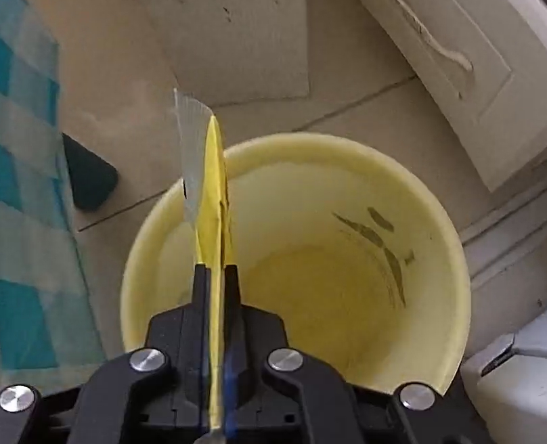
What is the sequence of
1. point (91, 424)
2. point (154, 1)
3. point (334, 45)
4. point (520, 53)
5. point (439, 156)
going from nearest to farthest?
point (91, 424), point (520, 53), point (154, 1), point (439, 156), point (334, 45)

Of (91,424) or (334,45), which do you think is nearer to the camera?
(91,424)

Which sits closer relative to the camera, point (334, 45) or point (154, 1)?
point (154, 1)

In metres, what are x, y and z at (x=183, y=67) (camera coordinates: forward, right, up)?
(0.470, -0.106, 0.186)

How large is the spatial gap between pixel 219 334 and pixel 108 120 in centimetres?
56.4

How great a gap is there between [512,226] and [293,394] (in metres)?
0.526

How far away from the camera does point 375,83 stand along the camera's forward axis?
1.789 ft

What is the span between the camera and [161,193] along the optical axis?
1.778 feet

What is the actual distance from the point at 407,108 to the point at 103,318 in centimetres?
49.6

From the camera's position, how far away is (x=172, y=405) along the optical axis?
75mm

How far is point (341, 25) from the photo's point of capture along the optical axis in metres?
0.568

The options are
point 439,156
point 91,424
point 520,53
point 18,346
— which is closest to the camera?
point 91,424

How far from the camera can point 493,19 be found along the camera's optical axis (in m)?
0.273

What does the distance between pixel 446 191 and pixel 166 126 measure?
1.287ft

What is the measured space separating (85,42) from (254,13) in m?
0.389

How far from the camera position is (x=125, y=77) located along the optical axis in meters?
0.587

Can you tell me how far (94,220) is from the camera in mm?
541

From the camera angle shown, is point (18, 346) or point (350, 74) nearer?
point (18, 346)

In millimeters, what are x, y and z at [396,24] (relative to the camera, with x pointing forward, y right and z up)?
(431, 150, 223)

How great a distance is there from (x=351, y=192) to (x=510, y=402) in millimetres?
241

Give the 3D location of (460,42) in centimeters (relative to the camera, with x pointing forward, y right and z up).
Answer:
(33.4, 17.9, 15.9)

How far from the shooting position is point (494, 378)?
359mm

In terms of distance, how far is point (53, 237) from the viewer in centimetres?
29.2
